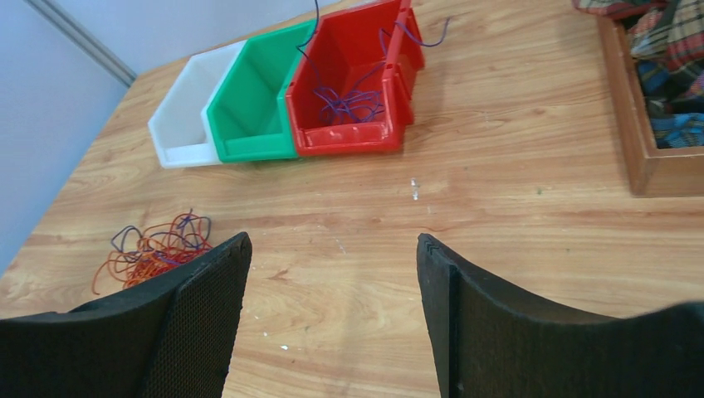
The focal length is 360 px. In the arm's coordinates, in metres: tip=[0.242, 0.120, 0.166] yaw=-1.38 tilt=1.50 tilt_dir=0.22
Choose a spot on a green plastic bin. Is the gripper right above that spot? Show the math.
Green plastic bin: at (247, 114)
Spot straight below the gripper: (428, 338)
Error right in the image ≈ -0.200 m
Error up in the image ≈ 0.307 m
Image right, in the arm's axes = (cos(yaw), sin(yaw)) = (cos(-1.38), sin(-1.38)) = (0.190, -0.982)
Image up, in the arm's axes = (-sin(yaw), cos(yaw)) = (0.982, 0.190)
Move = error right × image right + error up × image up = -0.200 × (0.190, -0.982) + 0.307 × (0.982, 0.190) = (0.263, 0.255) m
Goal = tip + move = (0.242, 0.120) + (0.263, 0.255) = (0.505, 0.375) m
Distance to move = √(0.263² + 0.255²) = 0.366 m
Lined up (within 0.02 m)? 0.366 ≥ 0.02, so no
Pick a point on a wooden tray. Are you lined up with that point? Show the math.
Wooden tray: at (666, 170)
Spot straight below the gripper: (428, 338)
Error right in the image ≈ 0.175 m
Error up in the image ≈ 0.077 m
Image right, in the arm's axes = (cos(yaw), sin(yaw)) = (cos(-1.38), sin(-1.38)) = (0.190, -0.982)
Image up, in the arm's axes = (-sin(yaw), cos(yaw)) = (0.982, 0.190)
Move = error right × image right + error up × image up = 0.175 × (0.190, -0.982) + 0.077 × (0.982, 0.190) = (0.109, -0.157) m
Goal = tip + move = (0.242, 0.120) + (0.109, -0.157) = (0.351, -0.037) m
Distance to move = √(0.109² + (-0.157)²) = 0.191 m
Lined up (within 0.02 m)? 0.191 ≥ 0.02, so no
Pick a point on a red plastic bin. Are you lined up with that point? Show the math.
Red plastic bin: at (345, 53)
Spot straight below the gripper: (428, 338)
Error right in the image ≈ -0.056 m
Error up in the image ≈ 0.361 m
Image right, in the arm's axes = (cos(yaw), sin(yaw)) = (cos(-1.38), sin(-1.38)) = (0.190, -0.982)
Image up, in the arm's axes = (-sin(yaw), cos(yaw)) = (0.982, 0.190)
Move = error right × image right + error up × image up = -0.056 × (0.190, -0.982) + 0.361 × (0.982, 0.190) = (0.344, 0.124) m
Goal = tip + move = (0.242, 0.120) + (0.344, 0.124) = (0.586, 0.244) m
Distance to move = √(0.344² + 0.124²) = 0.366 m
Lined up (within 0.02 m)? 0.366 ≥ 0.02, so no
